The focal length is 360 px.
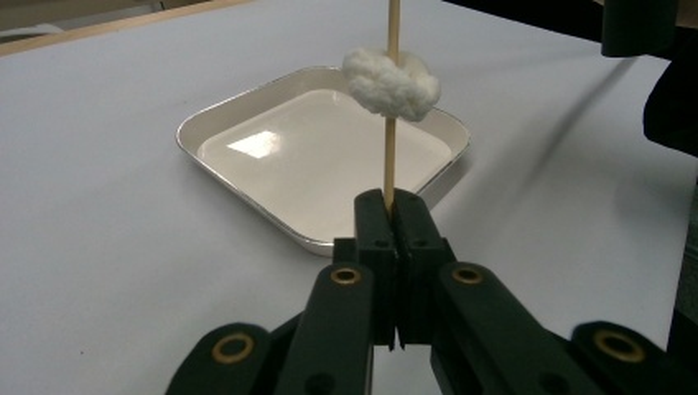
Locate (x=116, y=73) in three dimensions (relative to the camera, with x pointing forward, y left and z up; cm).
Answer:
(30.9, 20.3, 10.9)

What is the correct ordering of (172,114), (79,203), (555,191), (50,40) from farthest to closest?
(50,40)
(172,114)
(555,191)
(79,203)

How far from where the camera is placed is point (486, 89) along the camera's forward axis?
328 mm

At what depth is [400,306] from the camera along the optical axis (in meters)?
0.082

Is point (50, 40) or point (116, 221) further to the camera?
point (50, 40)

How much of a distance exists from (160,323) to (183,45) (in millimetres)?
305

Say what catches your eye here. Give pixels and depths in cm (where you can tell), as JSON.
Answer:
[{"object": "thin wooden skewer", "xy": [390, 155]}, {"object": "shallow white tray", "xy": [247, 124], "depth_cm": 25.8}]

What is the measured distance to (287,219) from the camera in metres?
0.196

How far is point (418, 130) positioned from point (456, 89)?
89 mm

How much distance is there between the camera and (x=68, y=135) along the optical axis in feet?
0.793

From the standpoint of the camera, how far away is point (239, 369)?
0.053m

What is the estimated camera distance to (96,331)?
148mm

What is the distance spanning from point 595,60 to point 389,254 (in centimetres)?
44.3

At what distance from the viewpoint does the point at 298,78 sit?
28.8 centimetres

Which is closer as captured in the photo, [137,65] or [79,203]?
[79,203]

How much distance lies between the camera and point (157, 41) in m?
0.361

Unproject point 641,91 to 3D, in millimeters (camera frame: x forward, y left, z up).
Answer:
(341, -281, 103)

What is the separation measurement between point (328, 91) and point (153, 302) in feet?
0.686
